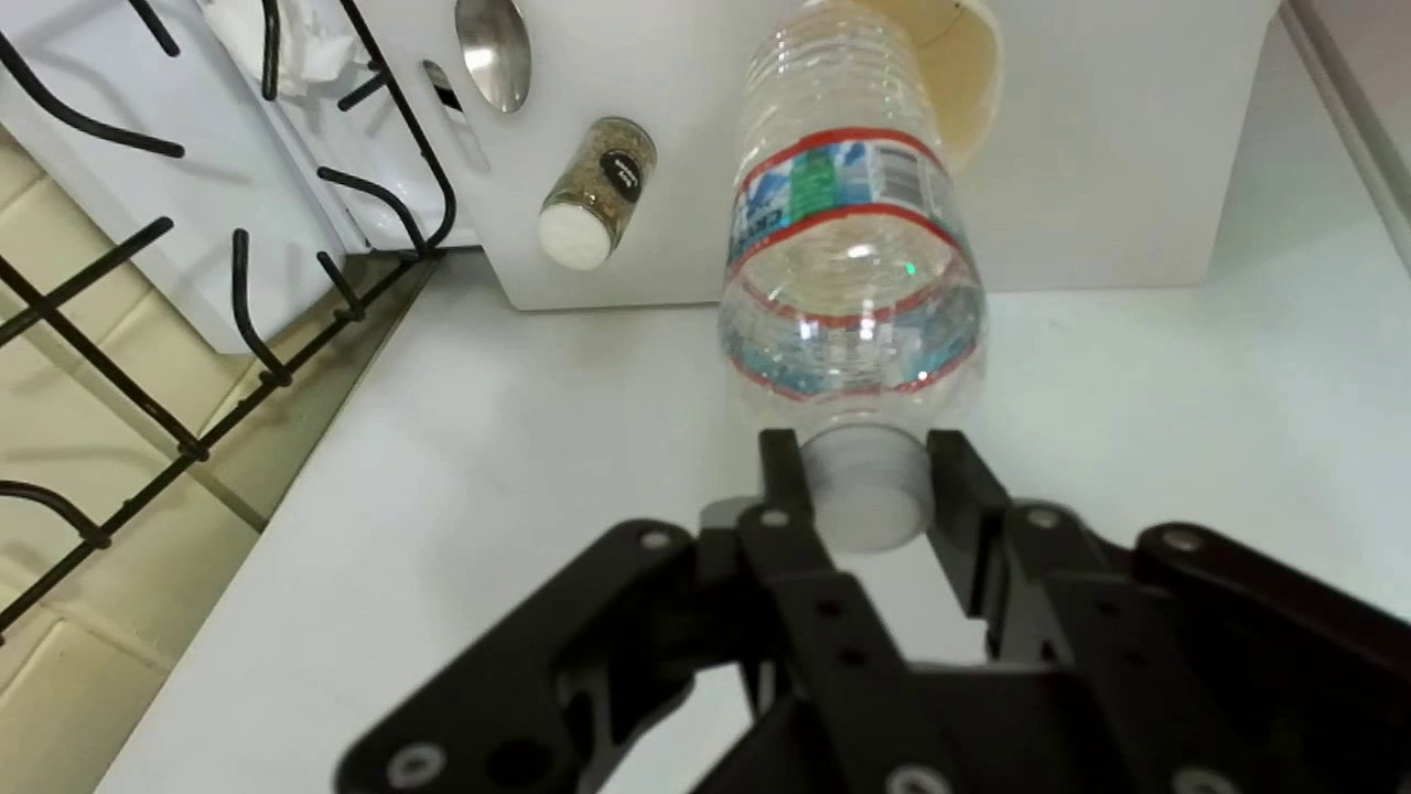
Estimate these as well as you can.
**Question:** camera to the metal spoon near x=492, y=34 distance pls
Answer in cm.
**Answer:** Around 41.9 cm.

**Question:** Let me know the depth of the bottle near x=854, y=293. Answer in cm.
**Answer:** Around 18.0 cm.

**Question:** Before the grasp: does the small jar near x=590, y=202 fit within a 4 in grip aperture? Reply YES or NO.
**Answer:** YES.

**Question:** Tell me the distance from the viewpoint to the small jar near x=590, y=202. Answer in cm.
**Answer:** Around 40.5 cm.

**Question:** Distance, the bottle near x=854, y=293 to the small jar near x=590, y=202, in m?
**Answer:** Around 0.254 m.

